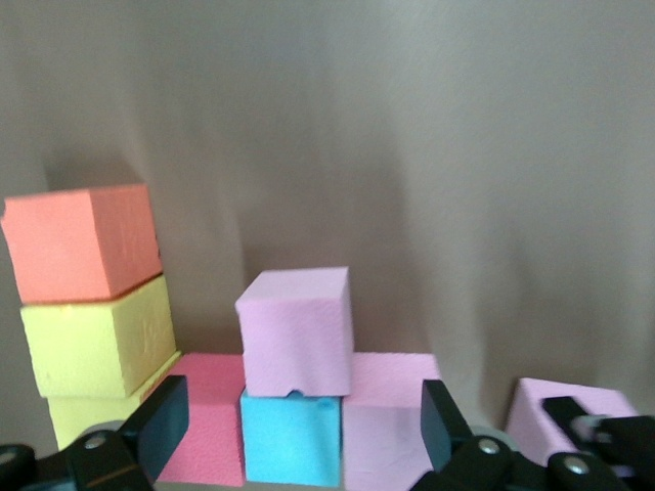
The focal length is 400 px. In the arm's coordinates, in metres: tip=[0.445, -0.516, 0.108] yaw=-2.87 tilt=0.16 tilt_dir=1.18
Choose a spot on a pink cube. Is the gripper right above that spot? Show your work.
Pink cube: at (294, 312)
Where the gripper would land: (320, 345)
Offset right in the picture ≈ -0.014 m
Offset up in the picture ≈ 0.018 m
Picture right, in the arm's axes = (cos(yaw), sin(yaw)) = (cos(-2.87), sin(-2.87)) = (-0.963, -0.268)
Picture up, in the arm's axes = (-sin(yaw), cos(yaw)) = (0.268, -0.963)
Move = offset right × picture right + offset up × picture up = -0.014 × (-0.963, -0.268) + 0.018 × (0.268, -0.963) = (0.018, -0.014) m
New position = tip + move = (0.445, -0.516) + (0.018, -0.014) = (0.463, -0.530) m
Length of the move = √(0.018² + (-0.014)²) = 0.023 m
Lined up (within 0.02 m)? 0.023 ≥ 0.02, so no
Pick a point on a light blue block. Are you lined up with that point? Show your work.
Light blue block: at (292, 432)
Where the gripper would land: (320, 345)
Offset right in the picture ≈ -0.019 m
Offset up in the picture ≈ -0.057 m
Picture right, in the arm's axes = (cos(yaw), sin(yaw)) = (cos(-2.87), sin(-2.87)) = (-0.963, -0.268)
Picture up, in the arm's axes = (-sin(yaw), cos(yaw)) = (0.268, -0.963)
Move = offset right × picture right + offset up × picture up = -0.019 × (-0.963, -0.268) + (-0.057) × (0.268, -0.963) = (0.003, 0.060) m
New position = tip + move = (0.445, -0.516) + (0.003, 0.060) = (0.448, -0.456) m
Length of the move = √(0.003² + 0.060²) = 0.060 m
Lined up (within 0.02 m)? 0.060 ≥ 0.02, so no
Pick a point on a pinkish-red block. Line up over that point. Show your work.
Pinkish-red block: at (83, 244)
Where the gripper would land: (320, 345)
Offset right in the picture ≈ -0.133 m
Offset up in the picture ≈ 0.054 m
Picture right, in the arm's axes = (cos(yaw), sin(yaw)) = (cos(-2.87), sin(-2.87)) = (-0.963, -0.268)
Picture up, in the arm's axes = (-sin(yaw), cos(yaw)) = (0.268, -0.963)
Move = offset right × picture right + offset up × picture up = -0.133 × (-0.963, -0.268) + 0.054 × (0.268, -0.963) = (0.143, -0.016) m
New position = tip + move = (0.445, -0.516) + (0.143, -0.016) = (0.588, -0.532) m
Length of the move = √(0.143² + (-0.016)²) = 0.144 m
Lined up to begin with (within 0.02 m)? 0.144 ≥ 0.02, so no
